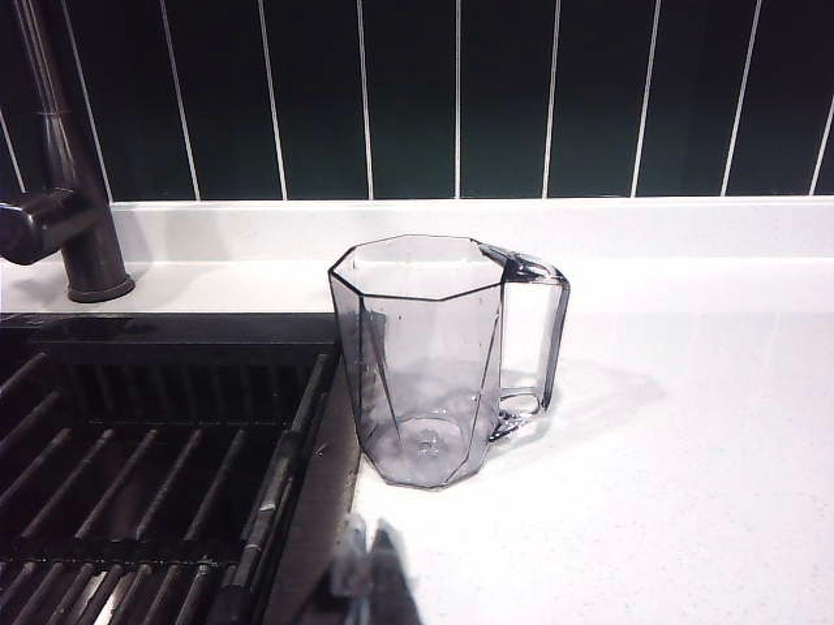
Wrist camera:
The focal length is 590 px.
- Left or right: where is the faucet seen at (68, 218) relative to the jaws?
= left
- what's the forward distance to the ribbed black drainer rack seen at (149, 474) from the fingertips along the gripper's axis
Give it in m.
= 0.208
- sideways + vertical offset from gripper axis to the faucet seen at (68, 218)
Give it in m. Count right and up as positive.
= [-0.251, -0.083]
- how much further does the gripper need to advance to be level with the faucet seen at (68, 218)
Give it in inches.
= 12.9
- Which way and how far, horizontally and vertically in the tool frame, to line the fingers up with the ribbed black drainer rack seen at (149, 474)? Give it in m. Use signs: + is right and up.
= [-0.174, -0.211]
